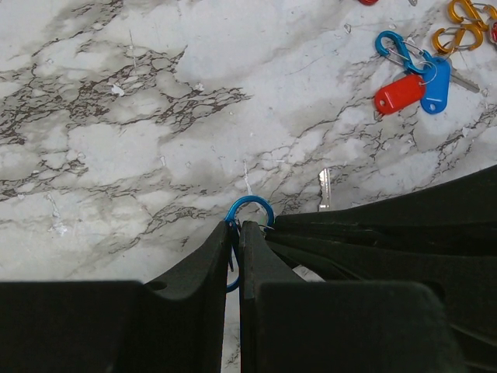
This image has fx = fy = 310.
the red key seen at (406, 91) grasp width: 0.022 m
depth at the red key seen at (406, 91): 0.243 m
